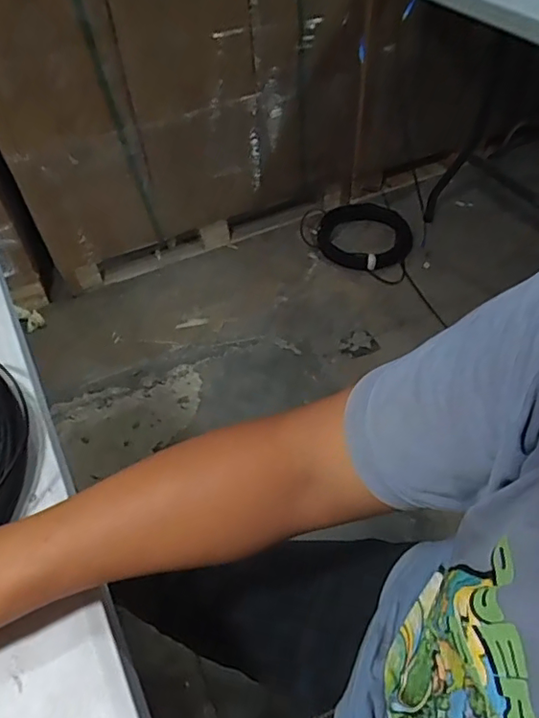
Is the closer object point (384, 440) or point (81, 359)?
point (384, 440)

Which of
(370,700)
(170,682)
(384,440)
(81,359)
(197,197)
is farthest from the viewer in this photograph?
(197,197)

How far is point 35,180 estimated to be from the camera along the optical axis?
56.31 inches

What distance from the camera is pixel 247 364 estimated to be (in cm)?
150.3

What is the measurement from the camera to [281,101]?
1581 mm

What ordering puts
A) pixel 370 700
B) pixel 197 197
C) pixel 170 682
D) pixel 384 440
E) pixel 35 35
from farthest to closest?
pixel 197 197, pixel 35 35, pixel 170 682, pixel 370 700, pixel 384 440

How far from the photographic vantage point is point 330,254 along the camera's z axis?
5.742 ft

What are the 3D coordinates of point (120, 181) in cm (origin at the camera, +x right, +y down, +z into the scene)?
(-40.5, -48.2, 151.6)

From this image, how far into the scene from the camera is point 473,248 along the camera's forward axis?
1.72 meters

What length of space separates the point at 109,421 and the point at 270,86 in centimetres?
100.5

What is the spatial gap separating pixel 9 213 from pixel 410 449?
4.757ft

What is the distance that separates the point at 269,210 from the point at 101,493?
1.60 metres

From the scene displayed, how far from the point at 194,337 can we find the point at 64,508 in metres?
1.23

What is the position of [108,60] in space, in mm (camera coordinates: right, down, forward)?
(-380, -705, 1324)

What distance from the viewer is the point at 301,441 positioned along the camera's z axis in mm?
374

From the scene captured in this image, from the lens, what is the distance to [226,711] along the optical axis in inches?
36.72

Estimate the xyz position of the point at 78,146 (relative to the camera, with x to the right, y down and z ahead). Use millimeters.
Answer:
(-478, -532, 1394)

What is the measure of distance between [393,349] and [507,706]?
1.28 metres

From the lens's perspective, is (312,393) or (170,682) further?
(312,393)

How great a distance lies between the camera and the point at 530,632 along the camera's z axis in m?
0.26

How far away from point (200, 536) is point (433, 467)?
16.0 cm

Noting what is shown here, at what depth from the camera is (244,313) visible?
1613 millimetres
